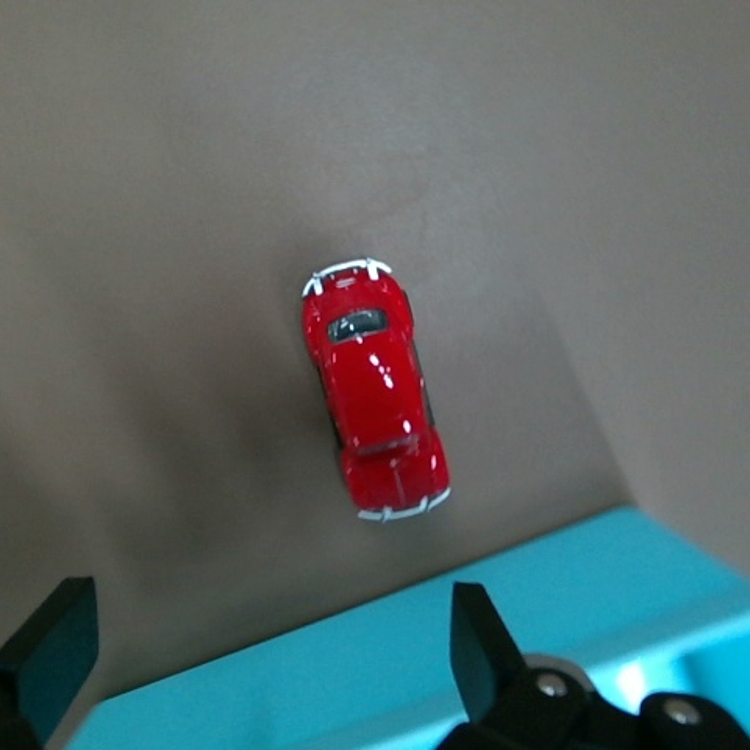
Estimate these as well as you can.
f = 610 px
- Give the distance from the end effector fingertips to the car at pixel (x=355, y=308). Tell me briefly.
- About 124 mm from the car.
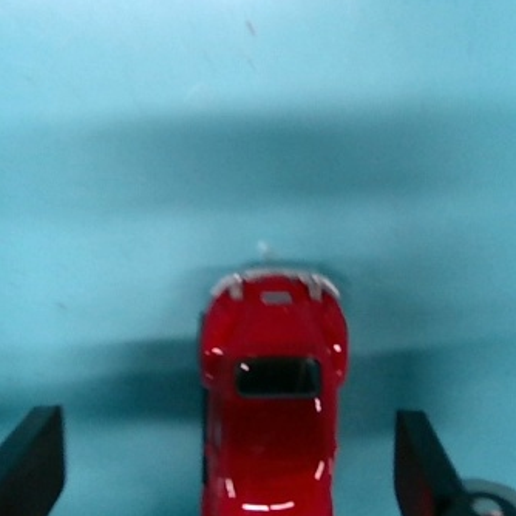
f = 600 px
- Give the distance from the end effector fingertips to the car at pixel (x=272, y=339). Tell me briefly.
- About 26 mm from the car.
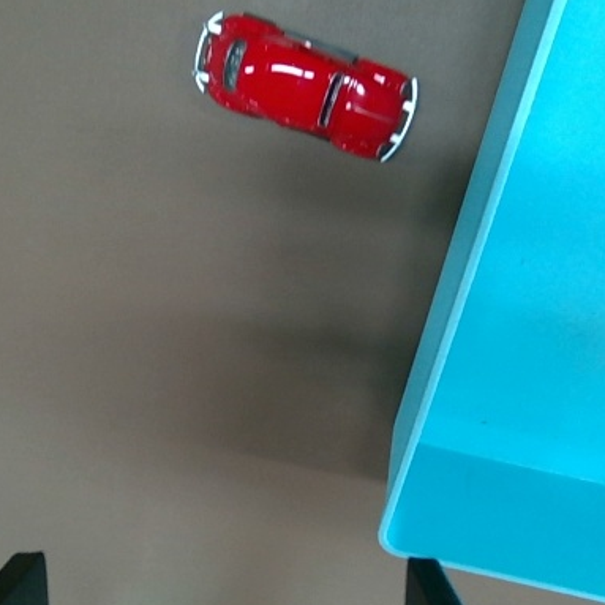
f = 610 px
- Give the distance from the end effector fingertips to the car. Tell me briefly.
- About 240 mm from the car.
